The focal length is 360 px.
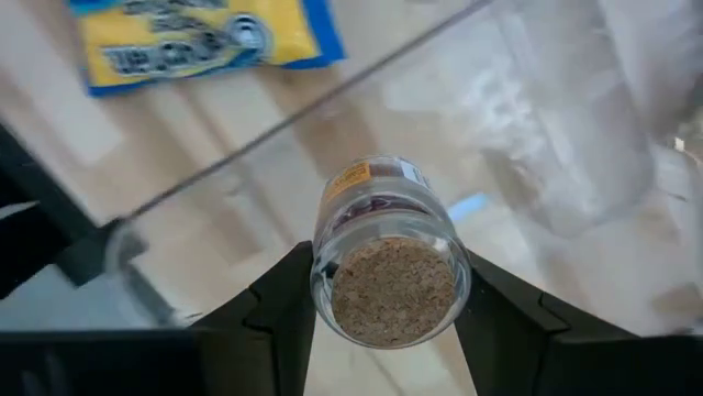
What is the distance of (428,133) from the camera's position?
20.9 centimetres

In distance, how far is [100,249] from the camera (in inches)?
9.06

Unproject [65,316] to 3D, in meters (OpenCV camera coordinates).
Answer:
(-0.201, 0.082, 0.248)

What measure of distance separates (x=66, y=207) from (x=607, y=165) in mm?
338

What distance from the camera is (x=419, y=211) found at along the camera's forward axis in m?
0.091

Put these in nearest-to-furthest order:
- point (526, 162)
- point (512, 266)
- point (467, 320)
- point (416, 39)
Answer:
1. point (467, 320)
2. point (416, 39)
3. point (526, 162)
4. point (512, 266)

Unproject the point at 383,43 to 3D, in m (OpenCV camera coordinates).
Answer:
(0.018, -0.085, 0.194)

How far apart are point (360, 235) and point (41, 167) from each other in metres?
0.233

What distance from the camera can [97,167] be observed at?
0.704ft

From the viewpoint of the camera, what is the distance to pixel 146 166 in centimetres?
21.5

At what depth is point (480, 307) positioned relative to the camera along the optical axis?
8.1 centimetres

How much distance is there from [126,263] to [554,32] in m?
0.295

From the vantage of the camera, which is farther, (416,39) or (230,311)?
(416,39)

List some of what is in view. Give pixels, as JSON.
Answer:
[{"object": "small glass jar", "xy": [383, 253]}]

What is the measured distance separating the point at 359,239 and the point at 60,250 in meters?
0.244

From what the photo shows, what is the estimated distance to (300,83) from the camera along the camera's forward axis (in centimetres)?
20.0

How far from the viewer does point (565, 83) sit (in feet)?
0.657
